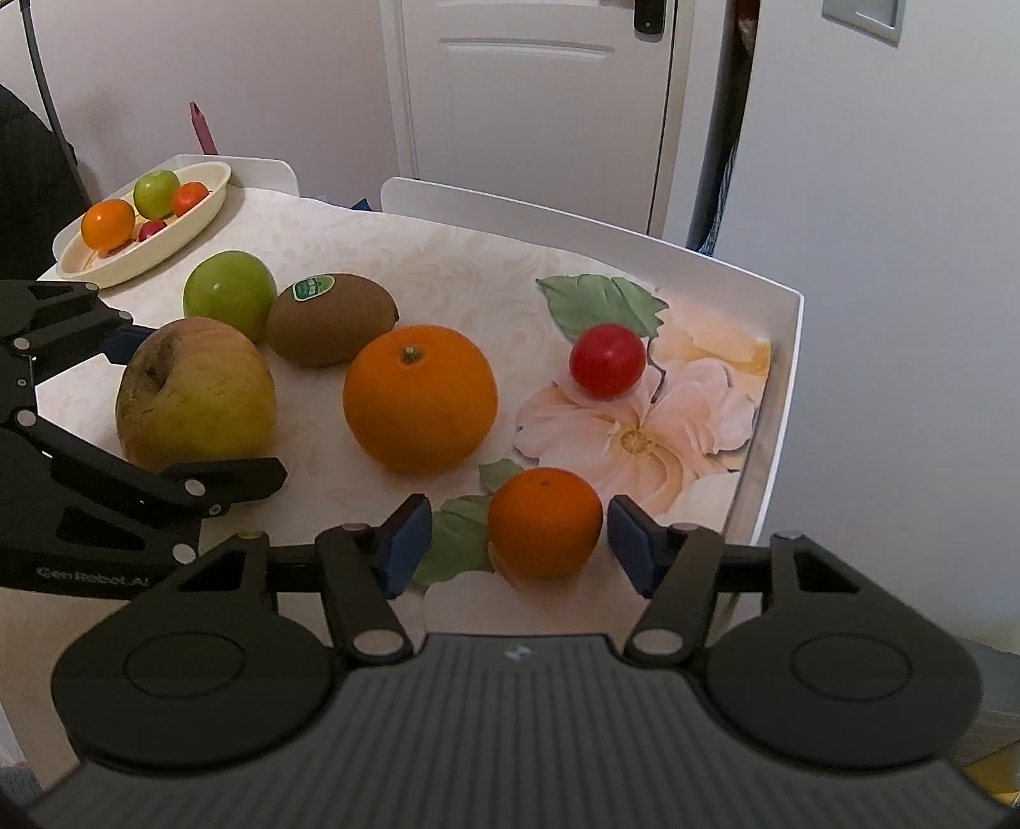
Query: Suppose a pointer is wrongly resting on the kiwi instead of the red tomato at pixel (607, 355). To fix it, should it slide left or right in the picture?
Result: right
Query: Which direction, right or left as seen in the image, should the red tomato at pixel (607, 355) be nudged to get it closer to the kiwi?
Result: left
